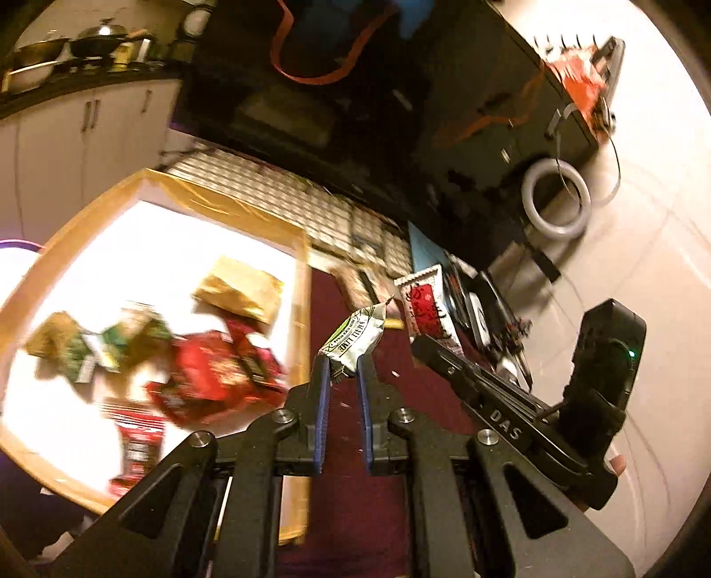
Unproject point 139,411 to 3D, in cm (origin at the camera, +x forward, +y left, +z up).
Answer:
(12.6, 12.8, -7.5)

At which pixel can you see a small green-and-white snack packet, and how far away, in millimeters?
[356,339], 129 millimeters

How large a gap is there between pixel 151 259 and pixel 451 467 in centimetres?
28.2

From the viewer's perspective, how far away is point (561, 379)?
34.3 centimetres

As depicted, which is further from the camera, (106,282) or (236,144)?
(236,144)

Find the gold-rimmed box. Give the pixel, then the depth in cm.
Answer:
(177, 188), 26.9 cm

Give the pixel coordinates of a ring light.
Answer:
[554, 200]

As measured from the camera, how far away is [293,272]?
0.320 meters

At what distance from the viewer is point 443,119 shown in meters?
0.347

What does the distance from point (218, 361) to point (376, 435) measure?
0.128 meters

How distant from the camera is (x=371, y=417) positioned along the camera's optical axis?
8.0cm

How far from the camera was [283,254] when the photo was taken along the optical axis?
0.333m

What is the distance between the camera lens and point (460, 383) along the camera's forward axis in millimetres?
152

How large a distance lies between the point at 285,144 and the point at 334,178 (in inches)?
4.03

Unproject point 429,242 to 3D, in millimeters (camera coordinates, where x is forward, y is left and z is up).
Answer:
(521, -172, 100)

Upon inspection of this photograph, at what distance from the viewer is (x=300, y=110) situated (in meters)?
0.350

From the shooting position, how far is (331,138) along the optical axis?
15.24 inches

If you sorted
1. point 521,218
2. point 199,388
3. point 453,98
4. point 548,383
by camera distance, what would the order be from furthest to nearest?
point 521,218
point 548,383
point 453,98
point 199,388

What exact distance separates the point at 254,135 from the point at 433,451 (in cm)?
46.1

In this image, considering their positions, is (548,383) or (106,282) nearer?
(106,282)
